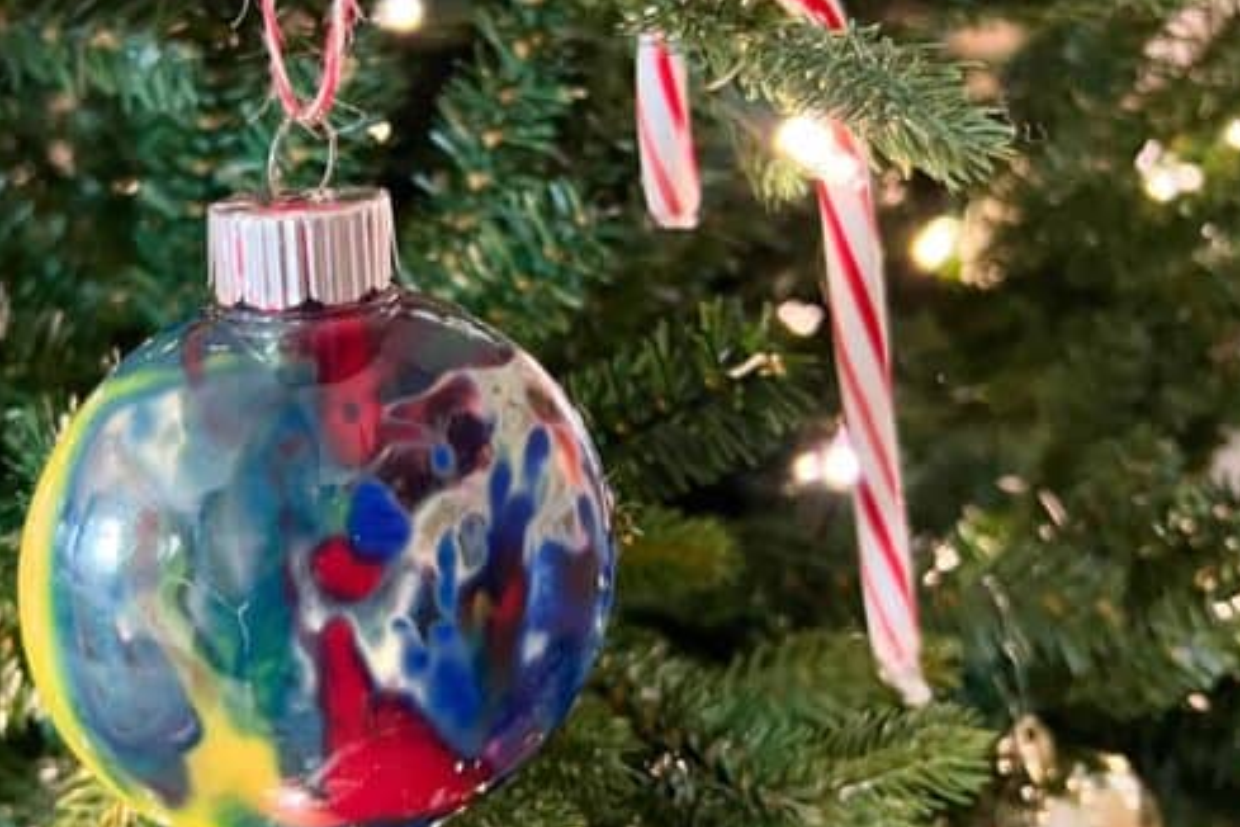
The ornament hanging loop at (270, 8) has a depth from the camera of 0.308 metres.
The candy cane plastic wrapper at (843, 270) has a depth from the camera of 0.391 metres.
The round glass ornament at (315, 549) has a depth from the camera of 0.302 metres.
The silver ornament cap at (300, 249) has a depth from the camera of 0.317 metres.
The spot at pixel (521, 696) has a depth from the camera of 0.315 metres.
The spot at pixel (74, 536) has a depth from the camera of 0.313 metres.
